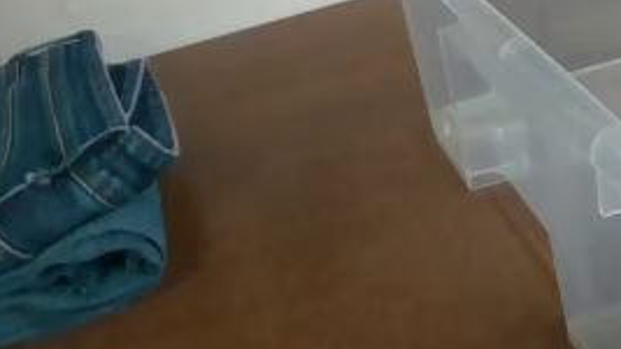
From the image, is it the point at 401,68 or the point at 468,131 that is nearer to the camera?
the point at 468,131

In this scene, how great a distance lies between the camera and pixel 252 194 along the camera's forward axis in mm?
431

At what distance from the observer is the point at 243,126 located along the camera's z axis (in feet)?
1.620

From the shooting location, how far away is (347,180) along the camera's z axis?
0.426m

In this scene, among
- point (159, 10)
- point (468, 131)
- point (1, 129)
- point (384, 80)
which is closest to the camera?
point (468, 131)

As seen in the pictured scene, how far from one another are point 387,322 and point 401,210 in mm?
75

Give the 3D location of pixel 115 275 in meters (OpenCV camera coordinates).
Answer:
(-0.095, 0.048, 0.368)

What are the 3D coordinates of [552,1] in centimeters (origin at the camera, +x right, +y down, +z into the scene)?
(13.5, -9.8, 42.3)

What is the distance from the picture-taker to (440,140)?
0.425m

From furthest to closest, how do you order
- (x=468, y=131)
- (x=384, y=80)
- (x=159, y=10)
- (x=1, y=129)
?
1. (x=159, y=10)
2. (x=384, y=80)
3. (x=1, y=129)
4. (x=468, y=131)

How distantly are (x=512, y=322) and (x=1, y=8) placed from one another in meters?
0.453

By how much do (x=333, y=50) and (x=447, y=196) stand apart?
0.664ft

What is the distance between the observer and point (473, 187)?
39.6 cm

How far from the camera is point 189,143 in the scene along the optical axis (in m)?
0.491

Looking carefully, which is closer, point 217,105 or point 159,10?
point 217,105

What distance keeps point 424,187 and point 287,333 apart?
0.114 m

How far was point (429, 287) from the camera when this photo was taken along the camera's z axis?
0.347 metres

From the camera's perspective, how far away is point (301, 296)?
14.07 inches

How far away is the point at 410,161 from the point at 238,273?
0.382ft

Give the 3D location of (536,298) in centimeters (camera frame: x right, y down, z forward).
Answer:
(9.4, 5.2, 32.8)

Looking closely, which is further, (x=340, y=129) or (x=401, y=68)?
(x=401, y=68)

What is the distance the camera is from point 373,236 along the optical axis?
38.2 centimetres

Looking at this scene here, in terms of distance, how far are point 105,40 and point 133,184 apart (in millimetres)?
267
